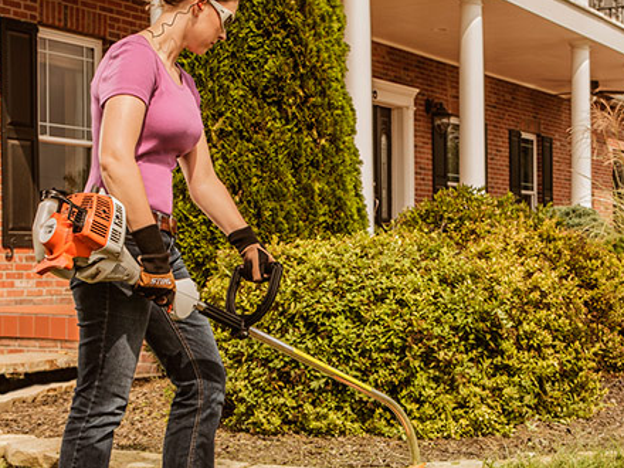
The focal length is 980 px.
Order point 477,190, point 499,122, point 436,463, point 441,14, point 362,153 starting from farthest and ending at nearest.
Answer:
point 499,122, point 441,14, point 362,153, point 477,190, point 436,463

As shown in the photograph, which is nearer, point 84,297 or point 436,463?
point 84,297

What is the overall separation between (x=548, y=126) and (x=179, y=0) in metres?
14.2

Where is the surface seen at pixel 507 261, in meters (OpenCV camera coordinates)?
(1.04, 0.15, 5.22)

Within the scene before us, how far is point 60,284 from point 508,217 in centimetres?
413

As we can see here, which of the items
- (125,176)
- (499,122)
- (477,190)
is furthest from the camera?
(499,122)

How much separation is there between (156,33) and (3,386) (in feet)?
13.5

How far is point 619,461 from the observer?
3777mm

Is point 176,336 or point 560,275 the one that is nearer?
point 176,336

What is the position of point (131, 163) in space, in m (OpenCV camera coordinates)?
(-0.48, -0.18, 2.64)

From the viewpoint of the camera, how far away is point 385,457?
4.08m

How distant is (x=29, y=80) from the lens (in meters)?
8.16

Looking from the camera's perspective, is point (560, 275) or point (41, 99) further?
point (41, 99)

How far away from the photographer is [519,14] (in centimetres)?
1109

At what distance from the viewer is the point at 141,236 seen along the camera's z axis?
260 cm

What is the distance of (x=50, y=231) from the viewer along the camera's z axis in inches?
99.4

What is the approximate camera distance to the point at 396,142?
504 inches

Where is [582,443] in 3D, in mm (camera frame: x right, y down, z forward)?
(1179, 912, 4201)

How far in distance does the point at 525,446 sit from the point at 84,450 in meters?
2.24

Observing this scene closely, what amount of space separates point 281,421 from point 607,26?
31.9 ft

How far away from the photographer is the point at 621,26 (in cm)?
1304

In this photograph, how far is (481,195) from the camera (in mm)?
6660

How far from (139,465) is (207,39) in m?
1.83
